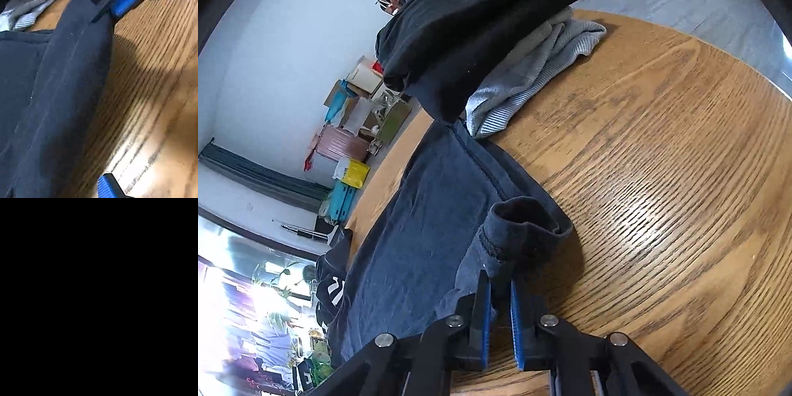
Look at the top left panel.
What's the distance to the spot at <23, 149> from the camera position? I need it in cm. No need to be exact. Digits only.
17

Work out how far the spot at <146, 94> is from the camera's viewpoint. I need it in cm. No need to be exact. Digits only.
17

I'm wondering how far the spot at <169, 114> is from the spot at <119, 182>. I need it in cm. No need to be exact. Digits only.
6

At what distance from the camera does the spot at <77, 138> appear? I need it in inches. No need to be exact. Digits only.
6

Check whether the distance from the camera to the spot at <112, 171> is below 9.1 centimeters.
no

